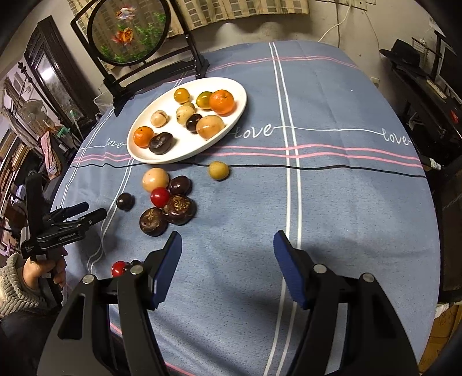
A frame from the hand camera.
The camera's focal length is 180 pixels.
Seen from the camera, in which direction would pushing the small yellow-green fruit at pixel 219,170 sideways never bring it nearer to the lone dark fruit at pixel 125,201: right or left?
Right.
Supposing the image were spun a quarter turn twice, would the small yellow-green fruit at pixel 219,170 lie to the right or left of the lone dark fruit at pixel 125,201?
Left.
